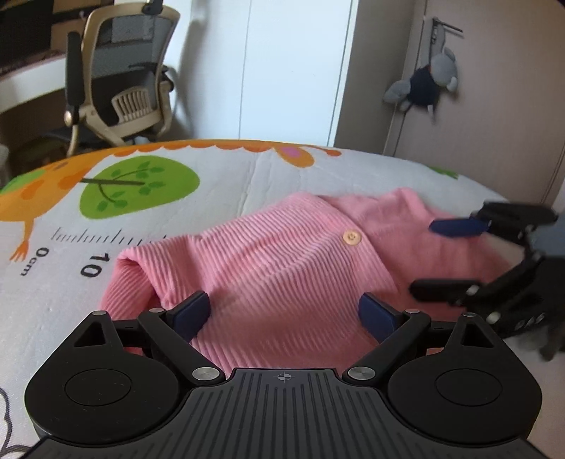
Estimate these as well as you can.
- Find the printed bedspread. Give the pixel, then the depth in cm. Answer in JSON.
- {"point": [212, 170], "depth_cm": 32.0}
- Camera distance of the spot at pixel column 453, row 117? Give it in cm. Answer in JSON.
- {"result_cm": 86.3}
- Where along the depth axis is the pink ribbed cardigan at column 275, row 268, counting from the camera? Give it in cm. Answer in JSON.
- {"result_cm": 15.4}
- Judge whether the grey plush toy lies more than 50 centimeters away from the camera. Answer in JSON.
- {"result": true}
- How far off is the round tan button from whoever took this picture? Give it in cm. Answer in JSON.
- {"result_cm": 18.4}
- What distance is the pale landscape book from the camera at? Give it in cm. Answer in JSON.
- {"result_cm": null}
